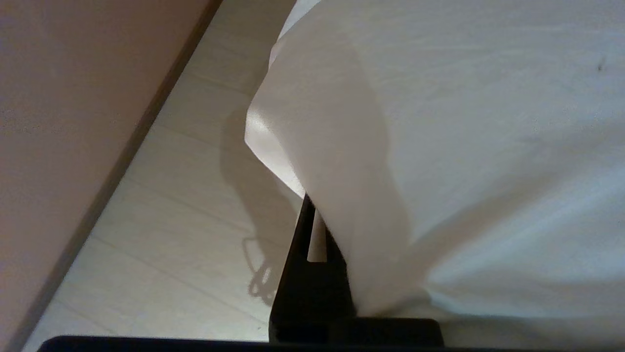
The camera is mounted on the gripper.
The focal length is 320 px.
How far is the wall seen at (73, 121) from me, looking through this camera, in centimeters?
Roughly 80.8 centimeters from the viewpoint.
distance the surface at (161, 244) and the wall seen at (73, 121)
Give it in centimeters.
~40.1 centimeters
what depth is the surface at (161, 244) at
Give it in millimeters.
The surface at (161, 244) sits about 942 millimeters away.
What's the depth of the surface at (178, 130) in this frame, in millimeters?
About 1017 millimeters from the camera.
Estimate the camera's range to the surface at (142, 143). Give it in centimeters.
It's roughly 102.7 centimeters from the lens.
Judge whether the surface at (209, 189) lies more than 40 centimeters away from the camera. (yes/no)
Yes
